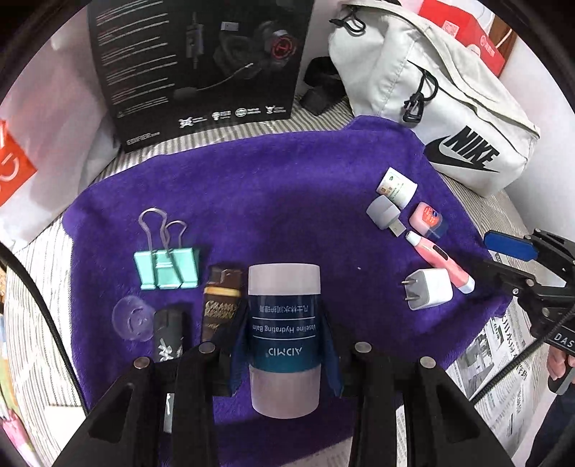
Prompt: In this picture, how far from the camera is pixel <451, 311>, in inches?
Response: ~5.9 in.

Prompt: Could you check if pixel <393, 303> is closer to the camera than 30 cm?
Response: Yep.

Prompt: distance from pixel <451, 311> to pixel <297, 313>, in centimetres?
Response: ~15.8 cm.

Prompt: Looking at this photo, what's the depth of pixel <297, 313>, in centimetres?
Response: ~9.1 cm.

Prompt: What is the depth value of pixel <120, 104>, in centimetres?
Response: ~13.6 cm.

